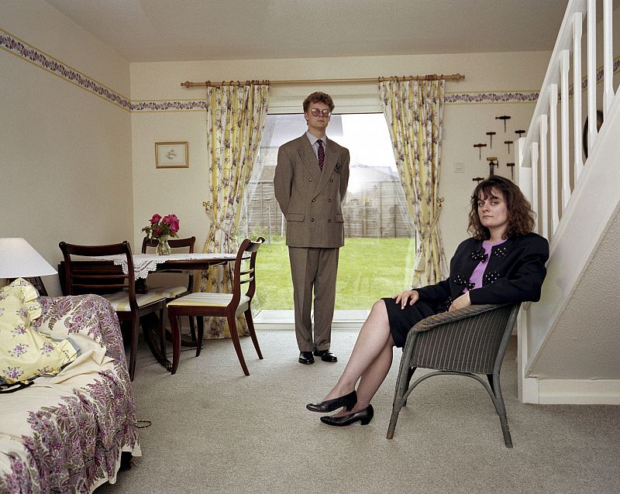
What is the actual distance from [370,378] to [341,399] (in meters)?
0.17

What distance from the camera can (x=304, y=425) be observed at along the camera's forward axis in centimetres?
278

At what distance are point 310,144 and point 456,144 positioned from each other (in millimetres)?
1824

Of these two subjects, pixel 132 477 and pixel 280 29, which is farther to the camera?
pixel 280 29

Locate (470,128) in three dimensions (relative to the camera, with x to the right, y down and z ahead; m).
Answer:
(1.45, -1.07, 5.32)

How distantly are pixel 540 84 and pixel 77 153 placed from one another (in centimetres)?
396

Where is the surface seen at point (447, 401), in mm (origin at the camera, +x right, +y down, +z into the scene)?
(731, 821, 3123)

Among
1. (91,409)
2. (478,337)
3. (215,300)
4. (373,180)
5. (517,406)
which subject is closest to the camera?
(91,409)

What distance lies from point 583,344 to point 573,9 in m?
1.49

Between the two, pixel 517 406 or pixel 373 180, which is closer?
pixel 517 406

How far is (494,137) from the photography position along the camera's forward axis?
17.3 feet

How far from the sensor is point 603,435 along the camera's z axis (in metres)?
2.59

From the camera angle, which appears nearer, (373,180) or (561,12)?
(561,12)

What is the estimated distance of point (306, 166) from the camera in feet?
13.5

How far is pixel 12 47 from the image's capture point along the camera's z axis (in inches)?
141

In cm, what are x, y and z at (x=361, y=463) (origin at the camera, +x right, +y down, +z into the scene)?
(20, 85, 232)

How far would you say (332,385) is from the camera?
3500 mm

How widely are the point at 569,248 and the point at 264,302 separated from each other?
3452mm

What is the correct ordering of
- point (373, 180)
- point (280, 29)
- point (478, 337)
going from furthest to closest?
point (373, 180) > point (280, 29) > point (478, 337)

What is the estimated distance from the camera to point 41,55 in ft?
12.9

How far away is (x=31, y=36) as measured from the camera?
3809 millimetres

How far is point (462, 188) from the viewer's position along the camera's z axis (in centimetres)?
533

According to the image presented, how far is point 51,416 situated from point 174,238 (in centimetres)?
365
